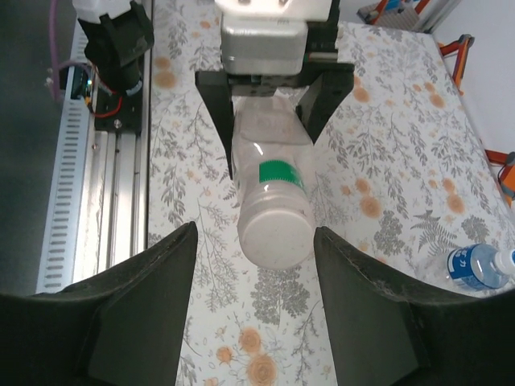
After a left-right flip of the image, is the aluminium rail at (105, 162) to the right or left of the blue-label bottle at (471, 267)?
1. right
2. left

1. right

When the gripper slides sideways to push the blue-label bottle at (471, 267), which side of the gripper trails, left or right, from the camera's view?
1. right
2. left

2. left

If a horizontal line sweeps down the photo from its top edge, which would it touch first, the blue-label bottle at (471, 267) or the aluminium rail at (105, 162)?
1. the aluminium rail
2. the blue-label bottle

1. the aluminium rail

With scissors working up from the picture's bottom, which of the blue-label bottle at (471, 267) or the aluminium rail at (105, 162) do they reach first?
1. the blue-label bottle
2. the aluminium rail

1. the blue-label bottle

